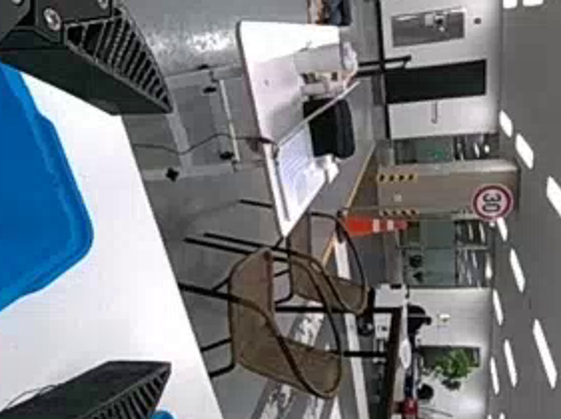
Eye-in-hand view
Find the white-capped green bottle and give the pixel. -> There isn't a white-capped green bottle in this view.
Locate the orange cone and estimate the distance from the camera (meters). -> [374, 224], 5.2 m
